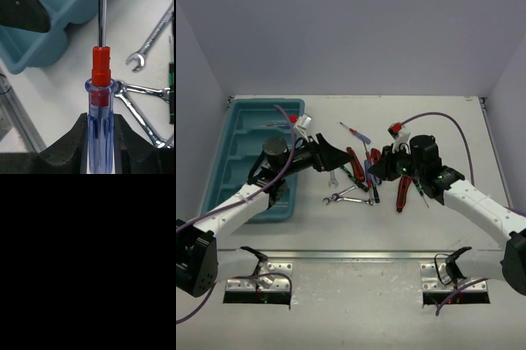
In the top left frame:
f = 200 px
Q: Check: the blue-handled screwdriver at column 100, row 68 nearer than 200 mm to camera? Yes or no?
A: yes
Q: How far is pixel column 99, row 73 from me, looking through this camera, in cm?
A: Close to 12.0 cm.
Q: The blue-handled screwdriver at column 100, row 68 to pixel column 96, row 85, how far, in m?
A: Estimated: 0.012 m.
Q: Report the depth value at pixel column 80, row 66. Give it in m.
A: The camera is 0.420 m from pixel column 80, row 66.
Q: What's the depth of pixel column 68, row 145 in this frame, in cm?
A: Roughly 8.7 cm from the viewpoint.
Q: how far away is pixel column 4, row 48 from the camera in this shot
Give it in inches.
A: I'd estimate 16.6 in.
